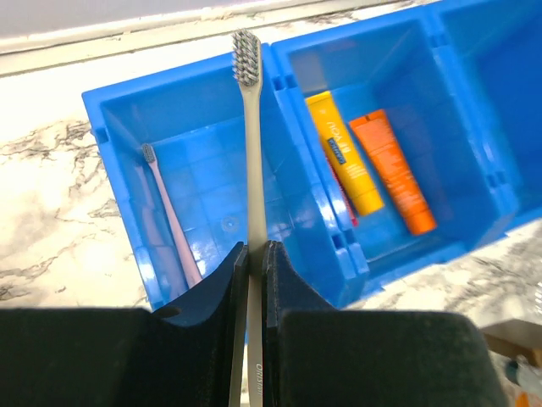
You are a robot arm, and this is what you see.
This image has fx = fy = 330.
Tell me the distance from the camera to the spot at (52, 289). Measure in mm. Roughly is fine.
The depth is 328 millimetres.

If I'm looking through this camera, how far away is the spot at (387, 119)? Measure in mm. Roughly is fine.
About 389 millimetres from the camera.

which one is more distant the spot at (302, 46) or the spot at (488, 292)
the spot at (488, 292)

Along the viewing direction, how far away is the spot at (35, 157)? Measure in mm. Roughly is fine.
Looks like 341 millimetres.

